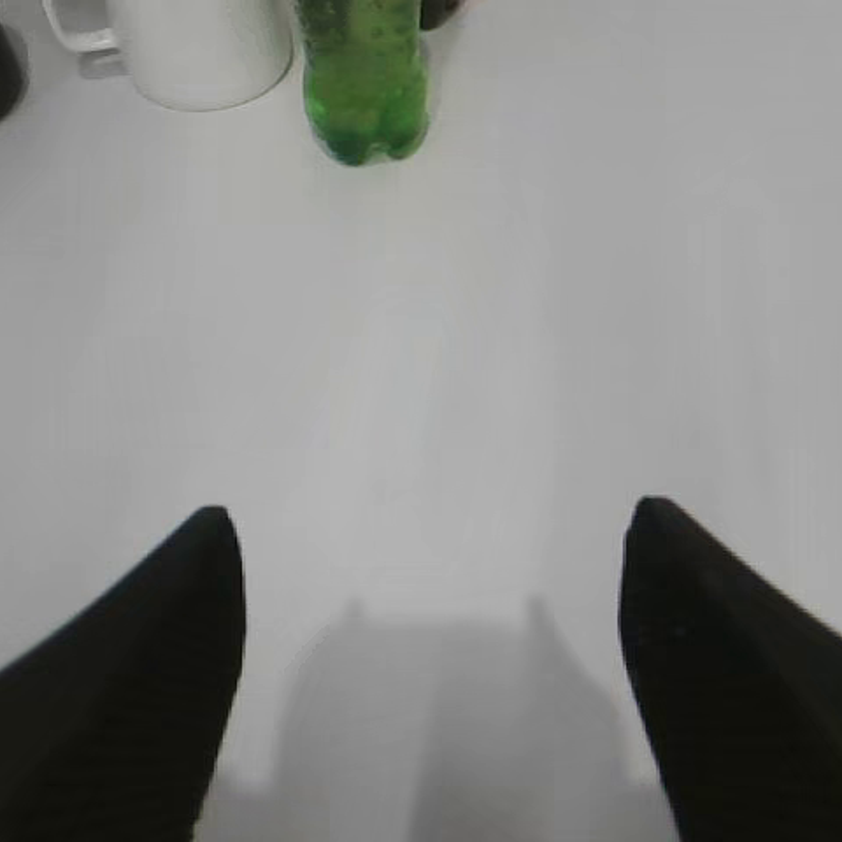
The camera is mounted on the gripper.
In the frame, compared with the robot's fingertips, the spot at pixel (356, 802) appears lower.
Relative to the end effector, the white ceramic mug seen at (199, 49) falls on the left.
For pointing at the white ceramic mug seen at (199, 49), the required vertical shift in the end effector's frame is up.
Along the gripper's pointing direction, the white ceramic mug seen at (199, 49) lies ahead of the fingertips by 33.8 centimetres.
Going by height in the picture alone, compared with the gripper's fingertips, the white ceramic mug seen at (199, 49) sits higher.
